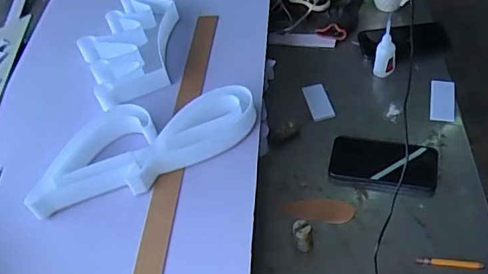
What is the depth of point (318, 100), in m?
0.858
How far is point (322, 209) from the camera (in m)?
0.723
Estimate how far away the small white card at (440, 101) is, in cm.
84.3
